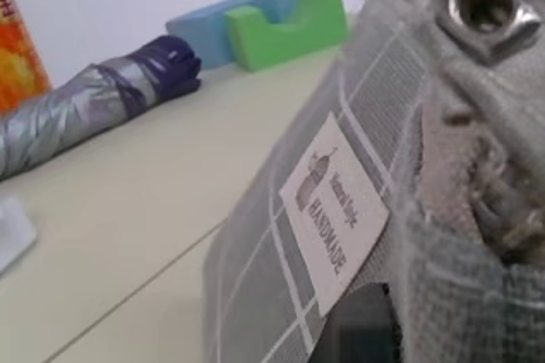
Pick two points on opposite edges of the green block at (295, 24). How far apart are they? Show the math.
Real size ≈ 11.0 cm
Opposite edges: (231, 44), (343, 10)
Size in the image = √((343 − 231)² + (44 − 10)²) = 117 px
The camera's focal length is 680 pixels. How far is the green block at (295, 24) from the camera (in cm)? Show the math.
Depth = focal length × real size ÷ size in the image = 680 × 11.0 ÷ 117 = 63.9 cm
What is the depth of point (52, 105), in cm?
51.6
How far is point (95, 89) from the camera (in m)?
0.533
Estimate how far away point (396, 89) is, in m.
0.135
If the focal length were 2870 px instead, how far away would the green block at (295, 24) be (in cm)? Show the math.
Depth = focal length × real size ÷ size in the image = 2870 × 11.0 ÷ 117 = 269.8 cm
